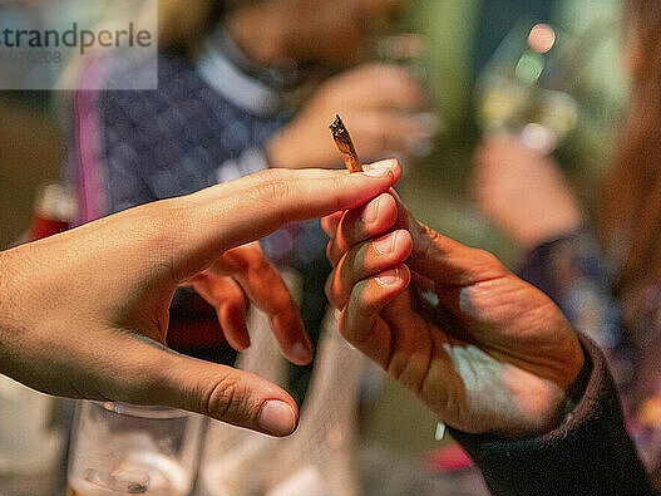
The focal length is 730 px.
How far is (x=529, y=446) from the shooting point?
1.35ft

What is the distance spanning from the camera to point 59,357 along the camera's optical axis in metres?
0.31

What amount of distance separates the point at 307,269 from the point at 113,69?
257mm

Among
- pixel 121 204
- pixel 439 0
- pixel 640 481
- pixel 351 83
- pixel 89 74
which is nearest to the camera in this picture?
pixel 640 481

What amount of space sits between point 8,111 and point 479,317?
341 millimetres

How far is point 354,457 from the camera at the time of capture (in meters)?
0.59

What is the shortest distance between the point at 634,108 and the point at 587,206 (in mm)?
194

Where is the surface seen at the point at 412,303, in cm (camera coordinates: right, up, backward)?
(5, -3, -43)

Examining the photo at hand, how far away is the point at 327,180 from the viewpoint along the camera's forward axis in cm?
35

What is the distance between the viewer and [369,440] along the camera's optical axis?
63 centimetres

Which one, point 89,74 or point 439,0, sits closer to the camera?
point 89,74

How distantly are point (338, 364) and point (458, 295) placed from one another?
0.19 meters

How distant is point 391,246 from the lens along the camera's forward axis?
0.35 m

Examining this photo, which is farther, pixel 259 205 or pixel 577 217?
pixel 577 217

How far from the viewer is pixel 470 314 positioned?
1.39 ft

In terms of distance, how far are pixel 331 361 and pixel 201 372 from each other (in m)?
0.27

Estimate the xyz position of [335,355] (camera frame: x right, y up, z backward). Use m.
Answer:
(0.00, -0.09, -0.58)

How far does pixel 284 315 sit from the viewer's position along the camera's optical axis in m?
0.45

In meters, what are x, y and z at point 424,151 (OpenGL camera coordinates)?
(0.11, 0.11, -0.83)

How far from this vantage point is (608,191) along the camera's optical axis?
2.88ft

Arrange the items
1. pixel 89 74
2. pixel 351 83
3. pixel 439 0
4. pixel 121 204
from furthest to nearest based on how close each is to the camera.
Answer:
pixel 439 0 > pixel 351 83 > pixel 121 204 > pixel 89 74

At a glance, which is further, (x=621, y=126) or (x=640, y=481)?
(x=621, y=126)

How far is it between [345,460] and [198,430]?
159 millimetres
